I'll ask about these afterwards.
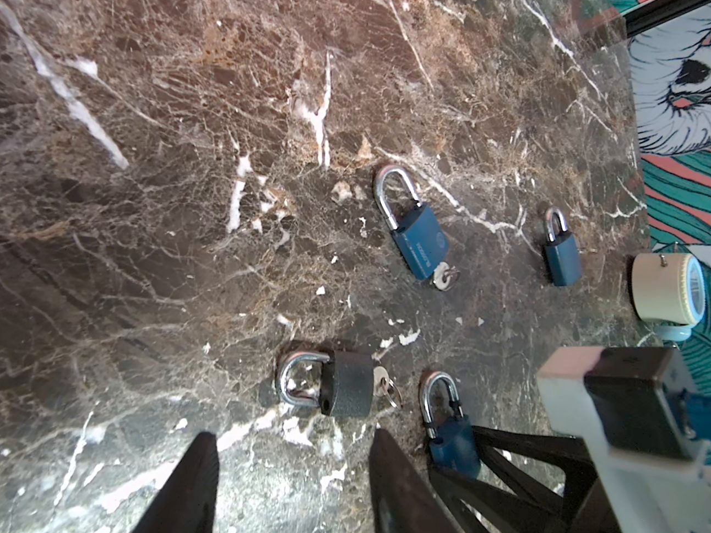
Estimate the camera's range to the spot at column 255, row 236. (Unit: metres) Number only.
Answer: 0.186
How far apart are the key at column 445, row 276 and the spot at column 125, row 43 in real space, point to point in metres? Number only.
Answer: 0.237
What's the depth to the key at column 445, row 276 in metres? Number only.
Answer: 0.285
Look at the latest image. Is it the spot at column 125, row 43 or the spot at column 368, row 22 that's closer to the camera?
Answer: spot at column 125, row 43
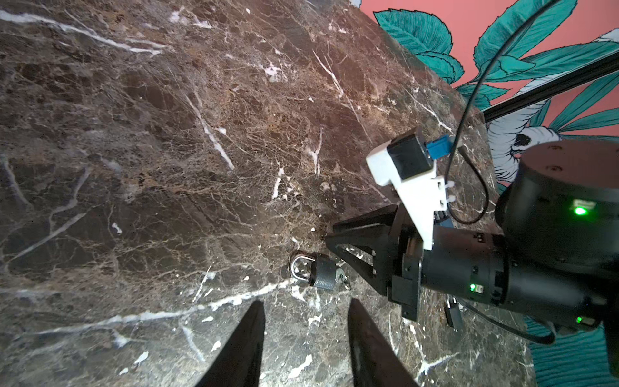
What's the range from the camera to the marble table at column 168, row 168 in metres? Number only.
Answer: 0.205
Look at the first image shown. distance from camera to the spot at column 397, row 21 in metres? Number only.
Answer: 0.276
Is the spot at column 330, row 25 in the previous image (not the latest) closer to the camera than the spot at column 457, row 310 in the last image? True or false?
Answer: True.
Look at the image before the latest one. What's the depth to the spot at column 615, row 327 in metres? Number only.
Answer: 0.518
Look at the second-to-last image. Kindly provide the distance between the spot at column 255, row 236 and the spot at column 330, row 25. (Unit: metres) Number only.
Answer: 0.142
